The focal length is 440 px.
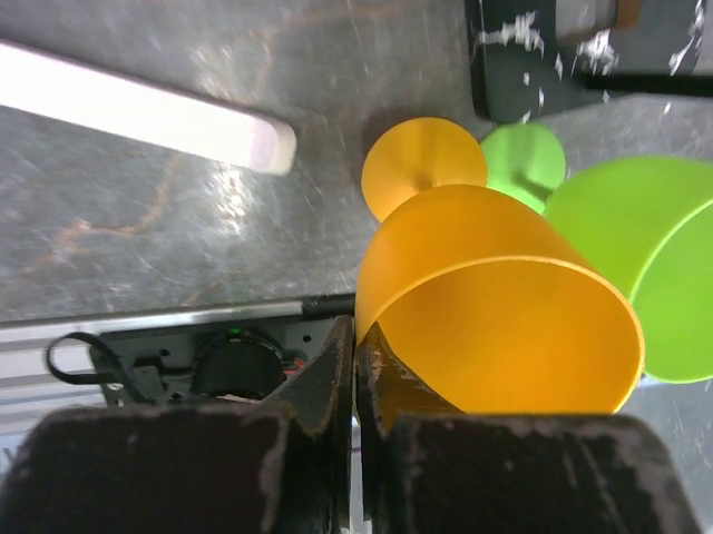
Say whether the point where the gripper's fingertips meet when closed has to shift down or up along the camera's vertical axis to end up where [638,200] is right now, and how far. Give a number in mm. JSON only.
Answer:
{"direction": "up", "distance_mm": 43}

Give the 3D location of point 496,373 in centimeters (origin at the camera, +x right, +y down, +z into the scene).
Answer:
(5.1, 4.1, 16.5)

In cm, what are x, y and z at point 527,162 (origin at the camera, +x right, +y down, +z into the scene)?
(11.2, -7.1, 29.6)

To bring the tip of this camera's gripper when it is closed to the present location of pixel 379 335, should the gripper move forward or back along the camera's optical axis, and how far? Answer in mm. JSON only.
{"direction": "back", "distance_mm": 29}

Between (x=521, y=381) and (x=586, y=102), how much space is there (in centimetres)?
20.4

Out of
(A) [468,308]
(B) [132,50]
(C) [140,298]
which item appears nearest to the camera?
(A) [468,308]

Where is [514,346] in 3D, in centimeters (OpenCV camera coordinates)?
(5.8, 3.1, 16.7)

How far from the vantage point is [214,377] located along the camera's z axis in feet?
0.870

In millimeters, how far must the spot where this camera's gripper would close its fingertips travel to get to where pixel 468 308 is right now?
58

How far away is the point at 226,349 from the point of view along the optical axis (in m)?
0.287

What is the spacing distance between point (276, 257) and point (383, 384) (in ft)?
0.737

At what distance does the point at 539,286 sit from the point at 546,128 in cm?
16.8

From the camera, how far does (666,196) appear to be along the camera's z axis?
0.149 metres

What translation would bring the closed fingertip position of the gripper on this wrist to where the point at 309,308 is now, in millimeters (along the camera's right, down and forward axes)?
(-37, 12, 171)

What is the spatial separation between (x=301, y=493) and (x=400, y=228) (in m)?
0.105

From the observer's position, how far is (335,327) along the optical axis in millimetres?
131

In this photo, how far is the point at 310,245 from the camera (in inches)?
11.84

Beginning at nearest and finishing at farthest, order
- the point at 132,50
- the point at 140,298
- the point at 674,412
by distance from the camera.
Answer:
the point at 132,50 < the point at 140,298 < the point at 674,412

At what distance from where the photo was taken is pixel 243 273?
30.1 centimetres

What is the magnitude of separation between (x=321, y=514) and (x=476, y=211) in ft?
0.316

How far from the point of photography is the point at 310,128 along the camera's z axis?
0.267 metres

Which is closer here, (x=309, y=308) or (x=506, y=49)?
(x=506, y=49)

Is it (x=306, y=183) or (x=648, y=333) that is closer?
(x=648, y=333)

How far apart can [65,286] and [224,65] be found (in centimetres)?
17.9

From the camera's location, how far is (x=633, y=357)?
4.83 inches

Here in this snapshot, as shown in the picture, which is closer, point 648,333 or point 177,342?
point 648,333

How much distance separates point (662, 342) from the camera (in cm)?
18.9
